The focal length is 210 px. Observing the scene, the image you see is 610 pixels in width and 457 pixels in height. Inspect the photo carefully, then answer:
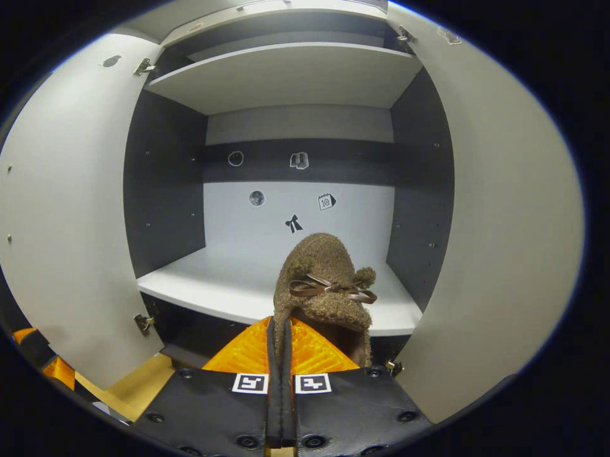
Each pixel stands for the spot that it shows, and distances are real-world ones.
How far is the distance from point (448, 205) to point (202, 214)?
0.550m

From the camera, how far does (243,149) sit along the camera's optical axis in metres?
0.461

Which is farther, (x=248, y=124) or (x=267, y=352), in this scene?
(x=248, y=124)

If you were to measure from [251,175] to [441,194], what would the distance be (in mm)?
413

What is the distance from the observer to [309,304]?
131 millimetres

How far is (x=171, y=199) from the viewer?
369 mm

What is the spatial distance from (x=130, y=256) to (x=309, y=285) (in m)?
0.330

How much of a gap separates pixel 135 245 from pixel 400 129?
0.590 m

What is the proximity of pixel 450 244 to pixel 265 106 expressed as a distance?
51.7cm

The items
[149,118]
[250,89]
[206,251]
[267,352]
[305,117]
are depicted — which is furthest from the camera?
[206,251]

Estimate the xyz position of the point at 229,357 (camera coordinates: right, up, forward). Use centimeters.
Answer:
(-3.6, -7.5, 7.8)

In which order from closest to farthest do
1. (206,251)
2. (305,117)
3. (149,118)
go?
(149,118) < (305,117) < (206,251)

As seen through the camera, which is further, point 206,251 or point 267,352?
point 206,251

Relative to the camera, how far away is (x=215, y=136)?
0.459m

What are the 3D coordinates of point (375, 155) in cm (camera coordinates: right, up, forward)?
(17.0, 19.5, 43.1)

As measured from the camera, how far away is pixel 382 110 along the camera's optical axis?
39.9 centimetres

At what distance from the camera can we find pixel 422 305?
0.246m

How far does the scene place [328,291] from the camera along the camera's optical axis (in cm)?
14.0

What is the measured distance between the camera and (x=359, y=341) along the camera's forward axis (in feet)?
0.437

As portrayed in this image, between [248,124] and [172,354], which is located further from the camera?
[248,124]

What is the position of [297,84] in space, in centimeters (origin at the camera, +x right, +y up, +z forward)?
(-0.3, 33.6, 31.4)

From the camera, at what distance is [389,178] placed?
1.443 feet

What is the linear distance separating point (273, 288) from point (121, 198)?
1.056 feet
